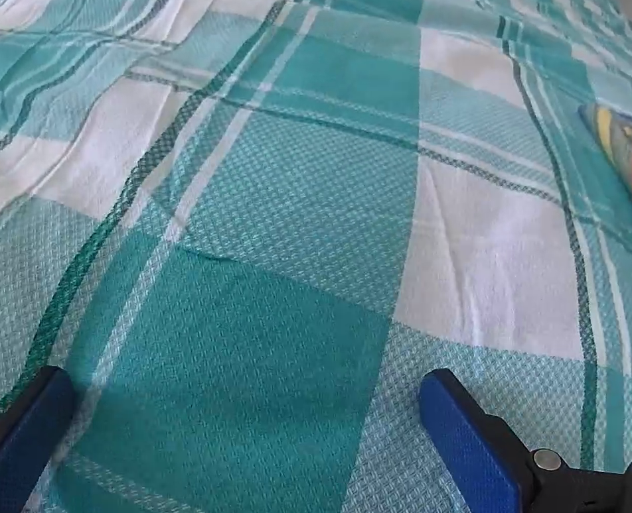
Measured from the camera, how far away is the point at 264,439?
85 mm

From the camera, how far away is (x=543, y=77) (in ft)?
0.878

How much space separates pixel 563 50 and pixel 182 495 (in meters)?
0.454

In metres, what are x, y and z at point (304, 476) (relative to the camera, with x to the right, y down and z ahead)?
(-0.001, 0.049, 0.081)

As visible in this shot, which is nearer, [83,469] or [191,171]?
[83,469]

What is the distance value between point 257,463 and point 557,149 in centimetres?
21.9

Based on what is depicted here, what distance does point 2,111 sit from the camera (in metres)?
0.140

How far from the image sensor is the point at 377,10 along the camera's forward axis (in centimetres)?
27.2

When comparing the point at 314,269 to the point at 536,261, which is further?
the point at 536,261

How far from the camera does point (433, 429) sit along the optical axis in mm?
90

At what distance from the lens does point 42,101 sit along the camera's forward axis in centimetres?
14.6

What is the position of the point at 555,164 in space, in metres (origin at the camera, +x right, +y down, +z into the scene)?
(0.130, -0.047, 0.188)

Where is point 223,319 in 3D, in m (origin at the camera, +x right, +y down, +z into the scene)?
(-0.023, 0.016, 0.101)

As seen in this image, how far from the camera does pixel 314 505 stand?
7.7cm

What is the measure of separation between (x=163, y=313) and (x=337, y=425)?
0.169 ft

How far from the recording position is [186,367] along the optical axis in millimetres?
91

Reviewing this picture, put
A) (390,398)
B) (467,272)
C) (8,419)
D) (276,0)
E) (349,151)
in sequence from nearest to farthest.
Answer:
(8,419), (390,398), (467,272), (349,151), (276,0)

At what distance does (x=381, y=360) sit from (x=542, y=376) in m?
0.055

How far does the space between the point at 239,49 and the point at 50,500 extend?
0.212 m

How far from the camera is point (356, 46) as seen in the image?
0.220 meters

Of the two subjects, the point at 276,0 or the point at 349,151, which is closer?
the point at 349,151

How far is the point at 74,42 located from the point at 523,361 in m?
0.263

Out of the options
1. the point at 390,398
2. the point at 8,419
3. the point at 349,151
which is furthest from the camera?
the point at 349,151
